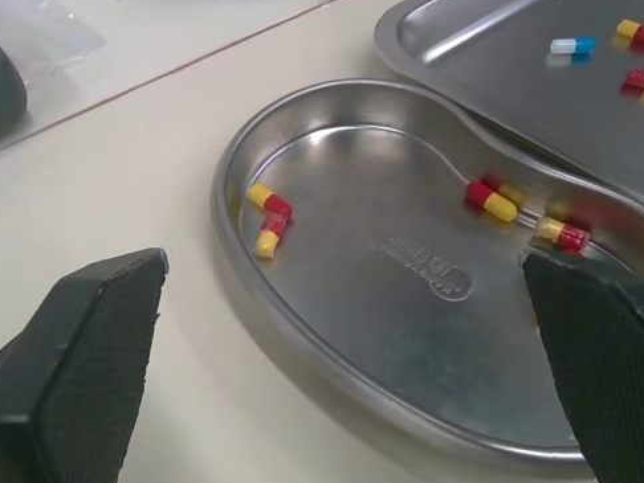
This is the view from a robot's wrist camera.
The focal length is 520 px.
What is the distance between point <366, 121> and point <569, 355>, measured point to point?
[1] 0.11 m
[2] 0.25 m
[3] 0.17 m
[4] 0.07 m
[3] 0.17 m

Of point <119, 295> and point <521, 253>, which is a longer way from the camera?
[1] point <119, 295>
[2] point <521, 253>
[2] point <521, 253>

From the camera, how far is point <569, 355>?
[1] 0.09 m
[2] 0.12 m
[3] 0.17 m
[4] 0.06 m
[1] 0.09 m

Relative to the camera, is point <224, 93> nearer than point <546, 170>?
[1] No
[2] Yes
[1] No

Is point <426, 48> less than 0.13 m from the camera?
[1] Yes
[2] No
[2] No

